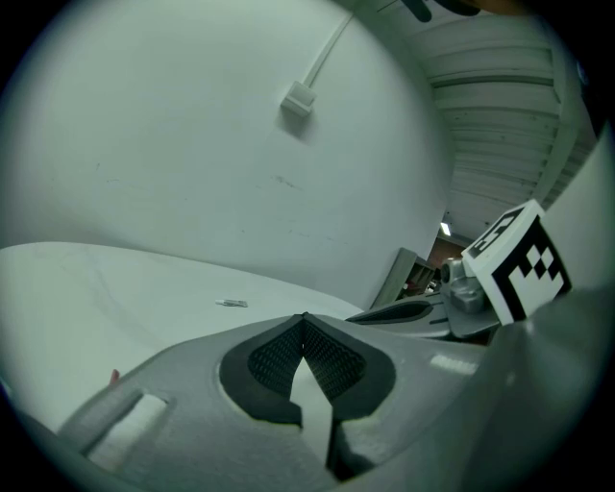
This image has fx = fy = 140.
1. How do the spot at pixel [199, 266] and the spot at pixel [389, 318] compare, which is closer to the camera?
spot at pixel [389, 318]
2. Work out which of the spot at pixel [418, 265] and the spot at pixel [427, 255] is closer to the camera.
spot at pixel [418, 265]
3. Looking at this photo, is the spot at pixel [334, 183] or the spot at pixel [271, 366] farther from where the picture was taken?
spot at pixel [334, 183]
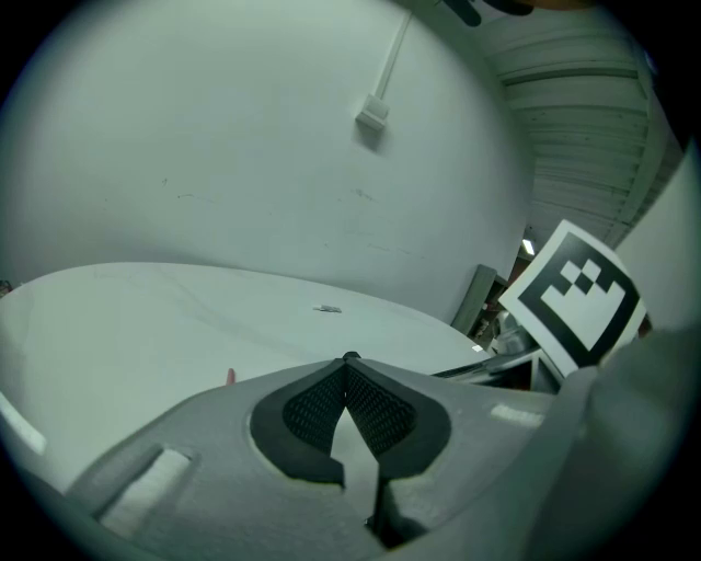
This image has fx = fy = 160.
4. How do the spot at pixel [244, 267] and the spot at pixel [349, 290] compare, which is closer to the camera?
spot at pixel [244, 267]
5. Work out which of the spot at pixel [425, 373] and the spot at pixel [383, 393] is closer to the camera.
spot at pixel [383, 393]
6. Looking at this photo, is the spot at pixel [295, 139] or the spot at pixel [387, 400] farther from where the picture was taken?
spot at pixel [295, 139]
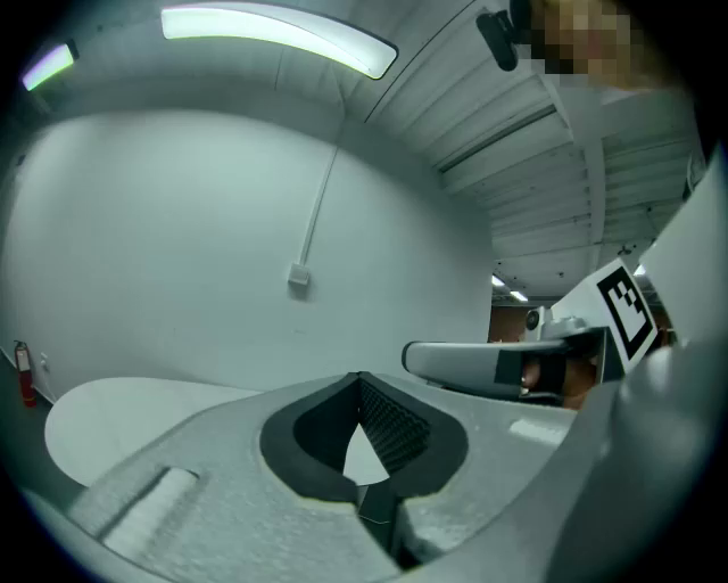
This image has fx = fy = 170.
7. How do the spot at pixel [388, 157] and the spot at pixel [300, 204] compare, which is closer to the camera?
spot at pixel [300, 204]
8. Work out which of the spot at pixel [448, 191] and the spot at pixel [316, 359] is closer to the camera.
spot at pixel [316, 359]
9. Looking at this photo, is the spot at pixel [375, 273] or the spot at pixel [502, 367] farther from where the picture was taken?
spot at pixel [375, 273]
